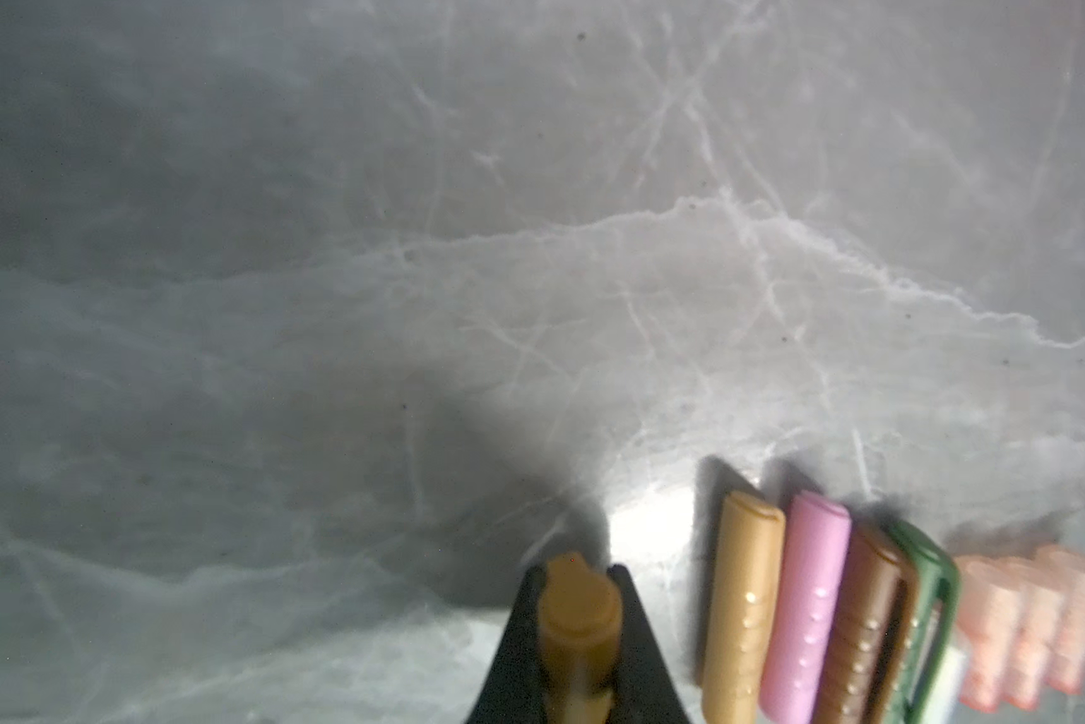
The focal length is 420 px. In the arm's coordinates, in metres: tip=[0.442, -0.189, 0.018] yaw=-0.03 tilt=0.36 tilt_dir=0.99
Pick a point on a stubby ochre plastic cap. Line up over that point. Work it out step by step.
Stubby ochre plastic cap: pixel (581, 615)
Going straight down, the gripper lands at: (573, 576)
Error right in the picture ≈ -0.004 m
Error up in the picture ≈ 0.015 m (as if seen from straight overhead; perspective puts the point's pixel below the landing spot)
Picture right, in the arm's axes = (cos(yaw), sin(yaw)) = (cos(-0.03), sin(-0.03)) = (1.000, -0.030)
Picture up, in the arm's axes = (-sin(yaw), cos(yaw)) = (0.030, 1.000)
Move = error right · picture right + error up · picture up = -0.004 · (1.000, -0.030) + 0.015 · (0.030, 1.000) = (-0.004, 0.015) m
New position = tip + move = (0.442, -0.189) + (-0.004, 0.015) = (0.438, -0.174) m
Distance to move = √((-0.004)² + 0.015²) = 0.016 m
Lined up to begin with (within 0.02 m)? 0.016 < 0.02, so yes
